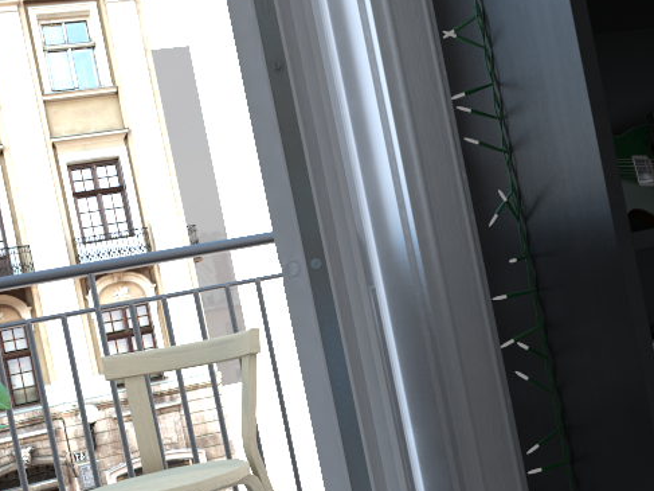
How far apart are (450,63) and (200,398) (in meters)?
22.7

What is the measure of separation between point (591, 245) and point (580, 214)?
0.12 ft

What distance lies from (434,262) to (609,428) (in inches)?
14.0

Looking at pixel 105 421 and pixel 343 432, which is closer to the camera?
pixel 343 432

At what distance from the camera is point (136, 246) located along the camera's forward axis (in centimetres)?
2358

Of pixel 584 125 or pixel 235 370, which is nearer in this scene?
pixel 584 125

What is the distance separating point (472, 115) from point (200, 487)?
121cm

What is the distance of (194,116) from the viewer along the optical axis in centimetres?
4546

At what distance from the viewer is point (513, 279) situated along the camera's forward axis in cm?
147

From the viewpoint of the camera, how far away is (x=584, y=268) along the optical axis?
1297 millimetres

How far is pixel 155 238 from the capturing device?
946 inches

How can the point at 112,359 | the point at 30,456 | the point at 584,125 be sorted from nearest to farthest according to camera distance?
1. the point at 584,125
2. the point at 112,359
3. the point at 30,456

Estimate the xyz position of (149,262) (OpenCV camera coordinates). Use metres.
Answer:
(-0.53, 0.05, 3.69)

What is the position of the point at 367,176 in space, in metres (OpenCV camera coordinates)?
(0.06, -0.09, 1.66)

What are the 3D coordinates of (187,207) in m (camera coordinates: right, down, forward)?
(-5.11, -1.37, 45.03)

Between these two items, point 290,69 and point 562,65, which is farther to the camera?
point 562,65

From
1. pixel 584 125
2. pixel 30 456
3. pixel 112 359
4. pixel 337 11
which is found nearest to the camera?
pixel 584 125

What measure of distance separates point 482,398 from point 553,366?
170 millimetres

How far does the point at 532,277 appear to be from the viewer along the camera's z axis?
142cm

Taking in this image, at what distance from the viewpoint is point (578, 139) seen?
4.15 ft

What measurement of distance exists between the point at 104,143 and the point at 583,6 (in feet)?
76.4

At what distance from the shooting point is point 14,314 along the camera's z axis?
2321cm

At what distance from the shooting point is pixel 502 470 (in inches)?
61.0
